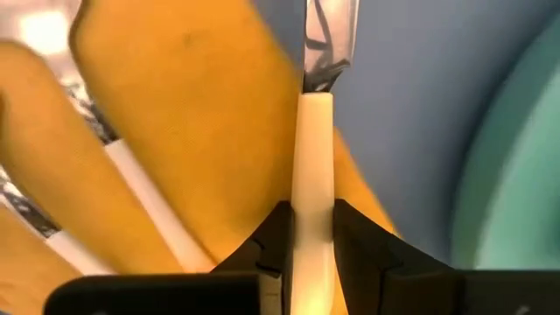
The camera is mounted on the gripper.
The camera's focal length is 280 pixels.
What move do the gripper fingers need, in their own frame, to reach the cream-handled utensil at (316, 150)? Round it.
About 0 cm to the right, 3 cm up and 1 cm back.

